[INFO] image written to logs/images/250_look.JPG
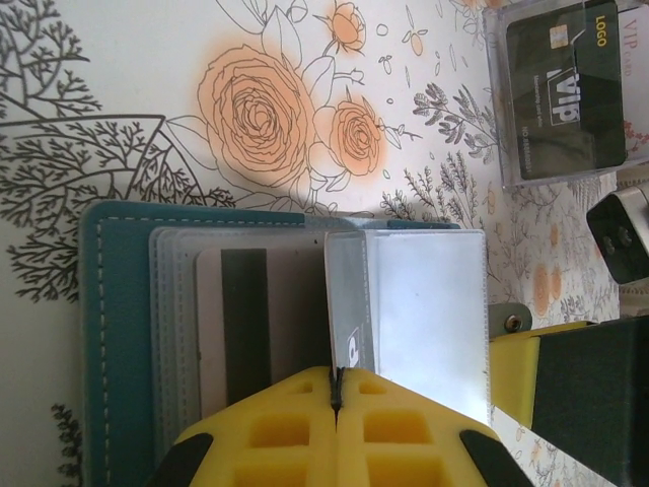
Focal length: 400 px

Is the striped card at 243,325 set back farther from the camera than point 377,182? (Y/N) N.
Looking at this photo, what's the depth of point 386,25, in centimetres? It's roughly 15.7 cm from the lens.
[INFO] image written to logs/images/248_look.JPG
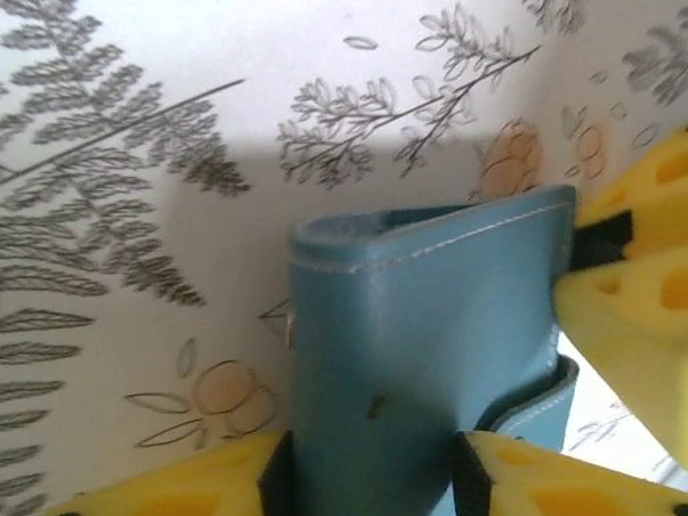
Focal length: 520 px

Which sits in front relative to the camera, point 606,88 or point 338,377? Should be point 338,377.
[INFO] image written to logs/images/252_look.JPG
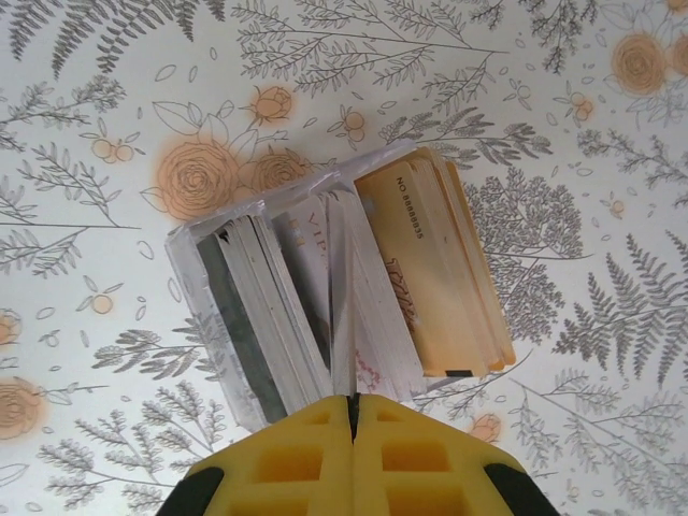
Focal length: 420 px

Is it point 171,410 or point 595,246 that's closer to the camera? That would be point 171,410.
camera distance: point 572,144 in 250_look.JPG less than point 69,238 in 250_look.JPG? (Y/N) N.
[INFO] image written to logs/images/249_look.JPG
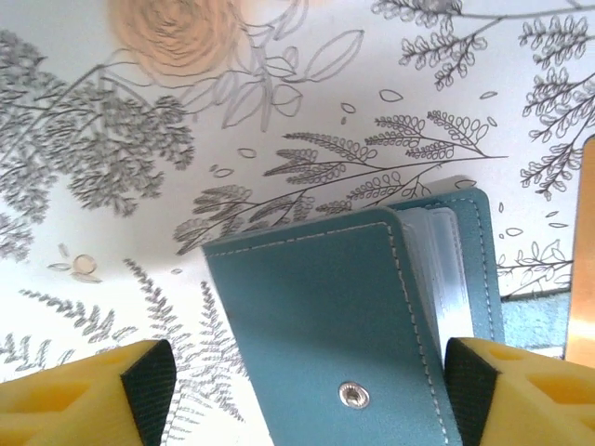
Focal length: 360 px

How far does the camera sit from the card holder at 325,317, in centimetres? Its depth is about 9.8 cm.
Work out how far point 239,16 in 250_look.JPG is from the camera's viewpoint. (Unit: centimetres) It's about 10.7 cm away.
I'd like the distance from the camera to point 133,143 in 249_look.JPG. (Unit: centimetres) Roughly 11.7 cm.
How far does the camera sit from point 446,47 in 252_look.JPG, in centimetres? Depth: 24.3 cm.
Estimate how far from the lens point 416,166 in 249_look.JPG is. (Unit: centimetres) Roughly 11.5 cm from the viewpoint.
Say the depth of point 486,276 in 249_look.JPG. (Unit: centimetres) 12.0 cm.
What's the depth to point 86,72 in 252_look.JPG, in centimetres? Close to 20.7 cm.
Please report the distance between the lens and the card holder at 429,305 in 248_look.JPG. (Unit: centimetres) About 7.7 cm from the camera.
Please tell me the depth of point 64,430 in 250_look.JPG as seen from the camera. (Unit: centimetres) 7.5 cm or so.
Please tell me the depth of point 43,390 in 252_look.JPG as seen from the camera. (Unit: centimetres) Its depth is about 20.2 cm.
